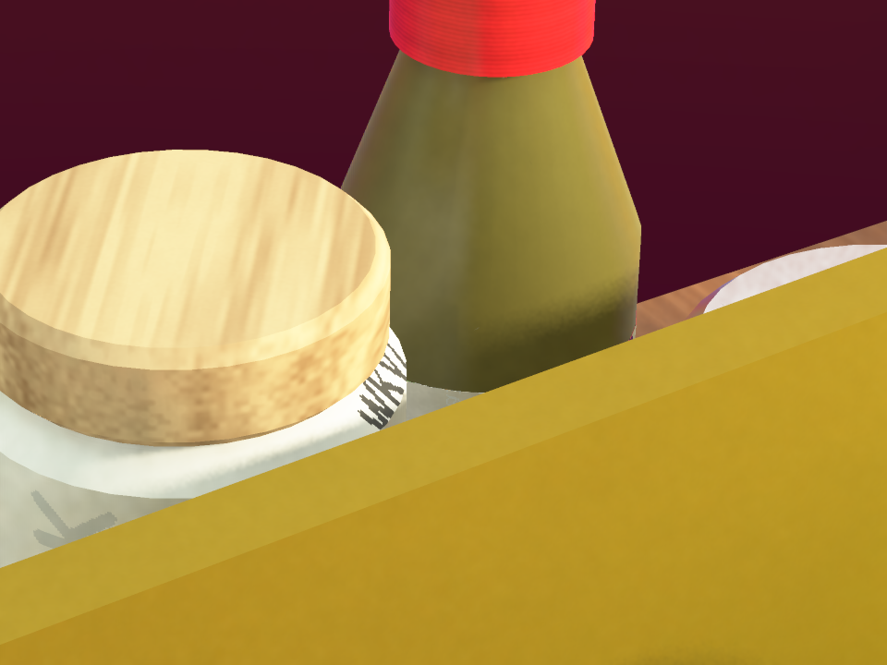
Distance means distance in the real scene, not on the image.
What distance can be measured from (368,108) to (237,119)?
0.106 metres

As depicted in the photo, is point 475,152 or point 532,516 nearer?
point 532,516

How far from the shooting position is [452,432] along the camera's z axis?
1.290 feet

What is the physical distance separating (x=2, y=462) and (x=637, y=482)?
8.3 cm

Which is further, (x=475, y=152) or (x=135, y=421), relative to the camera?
(x=475, y=152)

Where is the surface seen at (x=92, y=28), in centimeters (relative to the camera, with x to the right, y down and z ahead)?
(-29.5, -25.6, 259.1)

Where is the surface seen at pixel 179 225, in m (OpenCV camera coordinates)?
(-0.035, -0.014, 0.414)

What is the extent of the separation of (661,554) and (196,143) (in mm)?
2027

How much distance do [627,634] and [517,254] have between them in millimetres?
61

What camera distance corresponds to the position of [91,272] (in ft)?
1.322

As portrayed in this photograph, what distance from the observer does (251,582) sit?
37.3cm

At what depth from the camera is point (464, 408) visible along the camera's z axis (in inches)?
15.67

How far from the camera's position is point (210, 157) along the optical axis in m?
0.430

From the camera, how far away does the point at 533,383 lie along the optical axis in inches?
15.88

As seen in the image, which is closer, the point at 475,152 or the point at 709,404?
the point at 709,404

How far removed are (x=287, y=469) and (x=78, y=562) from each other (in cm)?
3.1

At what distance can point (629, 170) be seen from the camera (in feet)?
7.876

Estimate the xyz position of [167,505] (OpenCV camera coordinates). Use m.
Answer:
(-0.035, 0.022, 0.395)

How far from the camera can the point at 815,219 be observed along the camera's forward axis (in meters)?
2.342

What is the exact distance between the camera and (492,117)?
1.453 feet

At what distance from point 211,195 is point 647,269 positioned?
186.2 cm
